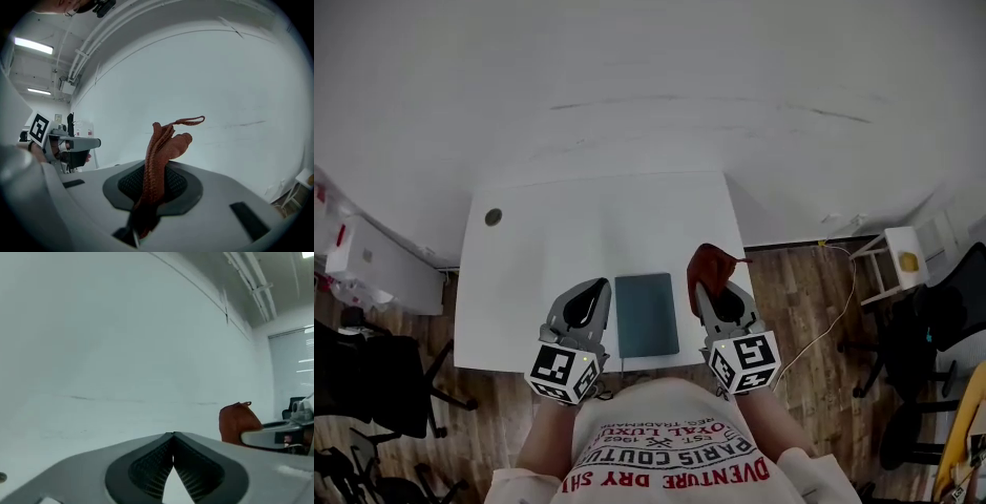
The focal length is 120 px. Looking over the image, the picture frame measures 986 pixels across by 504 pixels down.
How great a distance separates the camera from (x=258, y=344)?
5.945 ft

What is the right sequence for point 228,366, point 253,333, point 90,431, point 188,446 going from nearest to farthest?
point 188,446, point 90,431, point 228,366, point 253,333

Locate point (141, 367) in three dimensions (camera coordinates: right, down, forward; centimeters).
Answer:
(-8.0, -5.2, 60.6)

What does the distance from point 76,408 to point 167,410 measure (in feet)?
1.452

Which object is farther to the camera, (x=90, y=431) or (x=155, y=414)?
(x=155, y=414)

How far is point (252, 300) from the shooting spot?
6.425 feet

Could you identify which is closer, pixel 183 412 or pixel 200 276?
pixel 183 412

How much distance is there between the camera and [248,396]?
1.339 meters

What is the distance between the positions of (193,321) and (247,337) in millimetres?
1514

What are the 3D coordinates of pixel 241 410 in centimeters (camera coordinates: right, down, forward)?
(16.2, 6.5, 19.0)

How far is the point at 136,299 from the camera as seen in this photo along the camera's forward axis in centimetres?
62.3

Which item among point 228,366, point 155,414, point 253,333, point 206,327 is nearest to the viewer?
point 155,414

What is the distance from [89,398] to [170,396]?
0.415m

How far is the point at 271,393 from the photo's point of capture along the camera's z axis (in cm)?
150.9

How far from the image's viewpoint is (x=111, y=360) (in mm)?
534

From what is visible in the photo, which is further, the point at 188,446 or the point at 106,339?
the point at 106,339

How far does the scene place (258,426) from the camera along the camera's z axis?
158 mm

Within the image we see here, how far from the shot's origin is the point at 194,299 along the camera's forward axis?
0.920m

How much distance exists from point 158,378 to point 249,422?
1.678 feet

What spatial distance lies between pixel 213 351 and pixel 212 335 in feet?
0.554

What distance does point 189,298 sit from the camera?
2.896 ft

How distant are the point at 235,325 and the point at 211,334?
0.828 m

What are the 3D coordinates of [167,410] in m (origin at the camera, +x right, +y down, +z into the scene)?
(0.059, 0.187, 0.656)
